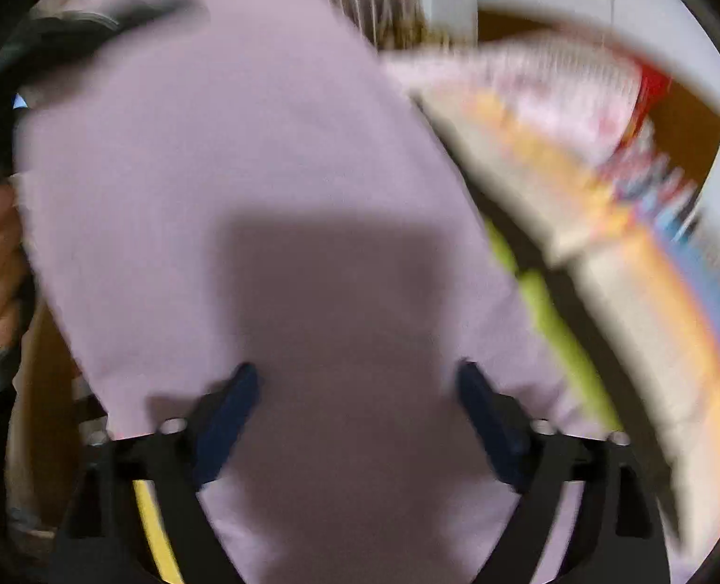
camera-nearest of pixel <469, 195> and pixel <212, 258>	pixel <212, 258>
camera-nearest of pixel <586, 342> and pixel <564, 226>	pixel <586, 342>
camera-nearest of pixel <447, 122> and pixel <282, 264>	pixel <282, 264>
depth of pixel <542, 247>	7in
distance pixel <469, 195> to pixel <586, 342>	5in
